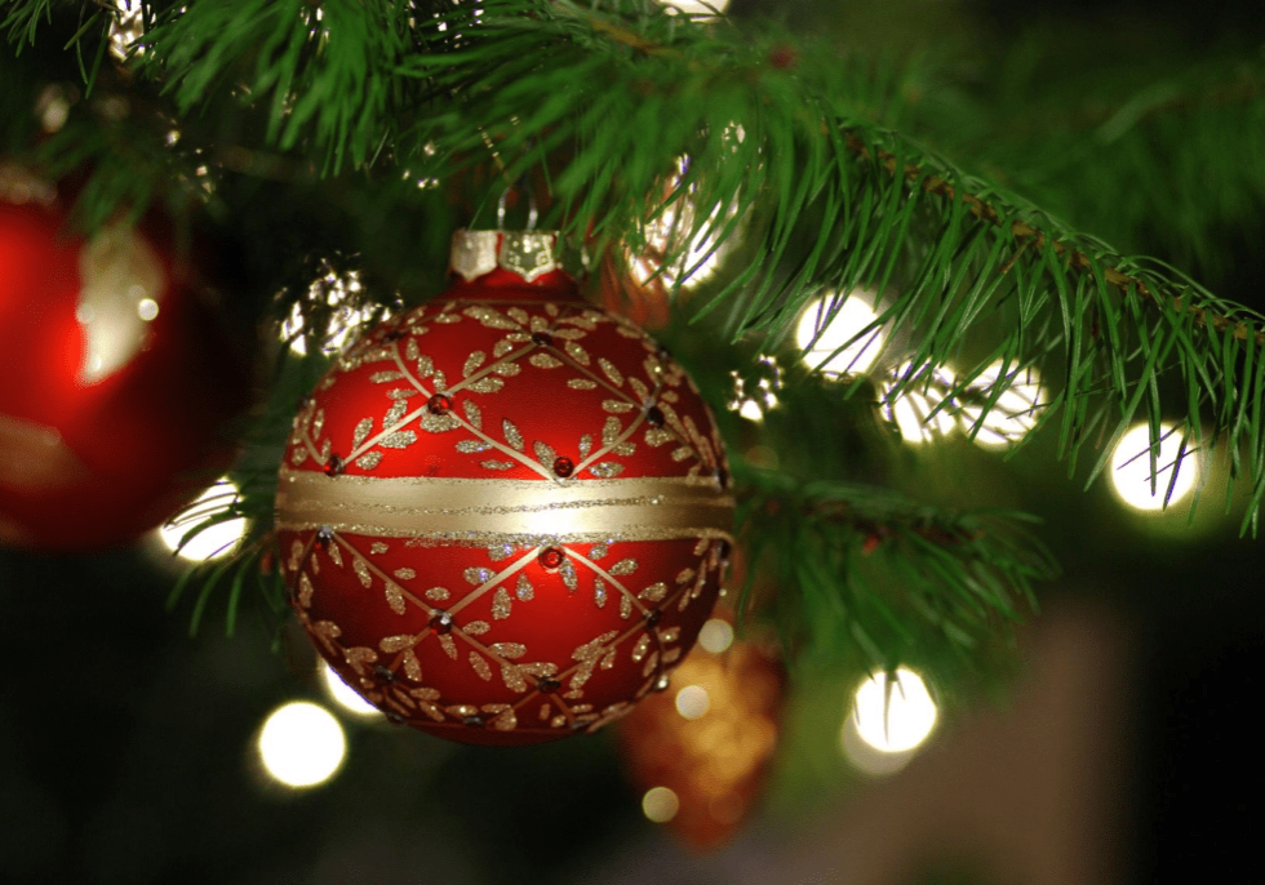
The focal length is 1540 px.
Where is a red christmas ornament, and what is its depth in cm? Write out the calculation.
Location: (506, 506)
Edges: (491, 742), (522, 235)
Span in pixels = √((522 - 491)² + (742 - 235)²) = 508 px
Actual span ≈ 7.8 cm
Distance from the camera = focal length × actual span / span in pixels = 1540 × 7.8 / 508 = 23.6 cm
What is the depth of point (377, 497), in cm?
23.3
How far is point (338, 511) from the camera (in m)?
0.235
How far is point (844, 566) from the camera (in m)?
0.296
